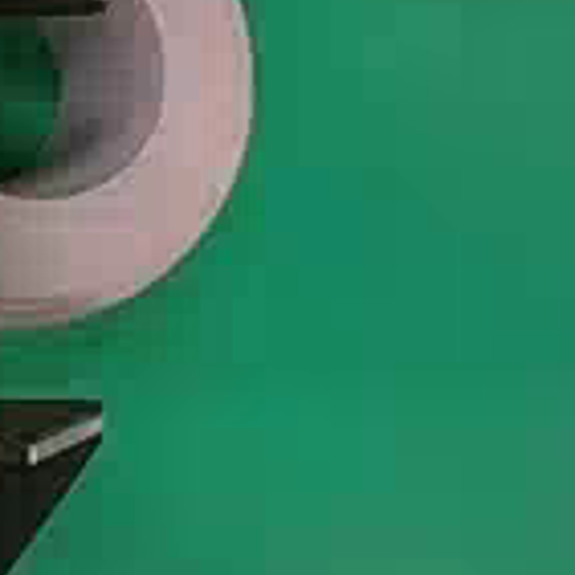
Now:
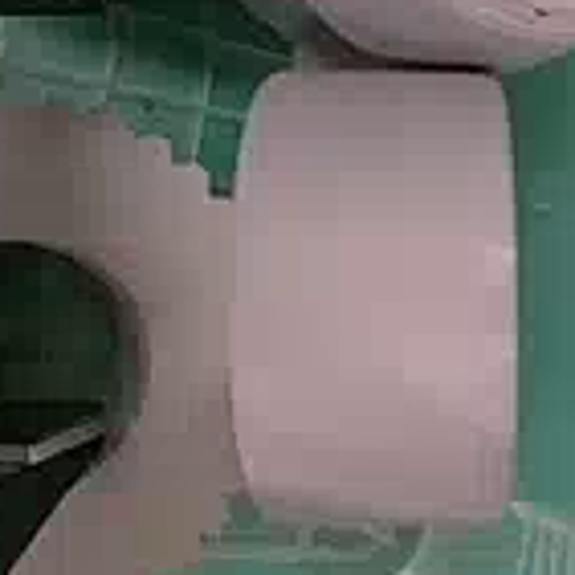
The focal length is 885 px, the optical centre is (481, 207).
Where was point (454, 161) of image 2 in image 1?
out of view
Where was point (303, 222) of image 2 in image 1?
out of view
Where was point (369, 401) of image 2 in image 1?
out of view
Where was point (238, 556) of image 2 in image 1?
out of view
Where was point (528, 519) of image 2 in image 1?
out of view
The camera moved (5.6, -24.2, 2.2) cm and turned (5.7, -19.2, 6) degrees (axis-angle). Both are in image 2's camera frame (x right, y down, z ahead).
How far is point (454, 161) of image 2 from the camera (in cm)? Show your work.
In image 1: out of view, so can't triangulate
Estimated depth ≈ 16.6 cm
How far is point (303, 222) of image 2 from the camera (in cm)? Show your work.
In image 1: out of view, so can't triangulate
Estimated depth ≈ 15.8 cm
